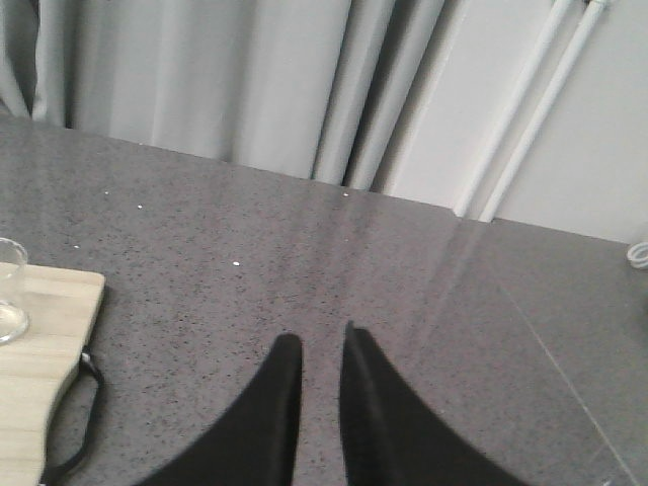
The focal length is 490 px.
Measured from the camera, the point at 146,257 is 50 centimetres away.
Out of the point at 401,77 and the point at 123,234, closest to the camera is the point at 123,234.
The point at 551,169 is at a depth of 79 centimetres.
